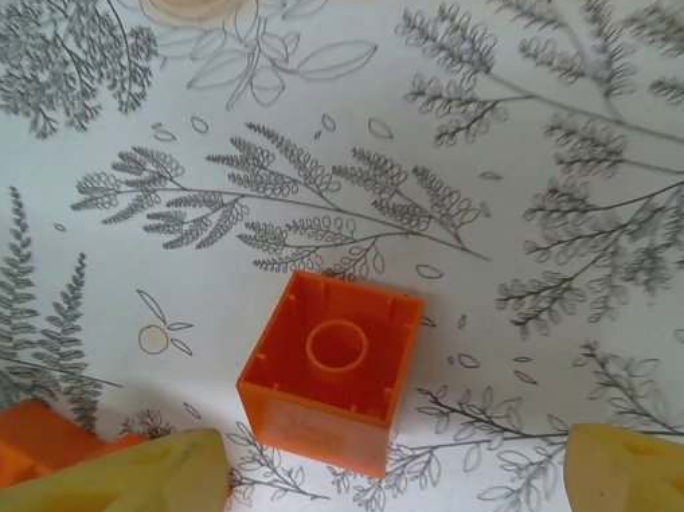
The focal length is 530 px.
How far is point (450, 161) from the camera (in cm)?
12.7
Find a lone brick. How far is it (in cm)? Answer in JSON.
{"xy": [332, 372], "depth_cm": 10.9}
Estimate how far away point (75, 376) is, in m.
0.14
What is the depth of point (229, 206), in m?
0.14
